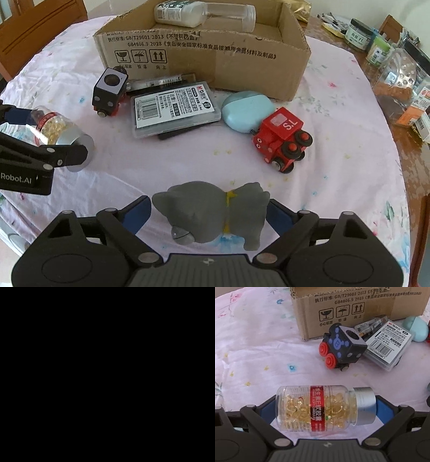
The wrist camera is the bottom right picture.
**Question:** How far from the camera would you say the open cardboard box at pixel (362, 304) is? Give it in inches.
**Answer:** 7.6 in

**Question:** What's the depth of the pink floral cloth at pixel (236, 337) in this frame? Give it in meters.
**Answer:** 0.233 m

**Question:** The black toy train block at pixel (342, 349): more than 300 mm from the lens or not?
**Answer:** no

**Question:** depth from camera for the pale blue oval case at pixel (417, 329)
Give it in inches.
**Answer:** 8.2 in

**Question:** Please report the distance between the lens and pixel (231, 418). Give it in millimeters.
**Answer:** 82 mm

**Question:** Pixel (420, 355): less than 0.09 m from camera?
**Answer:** no

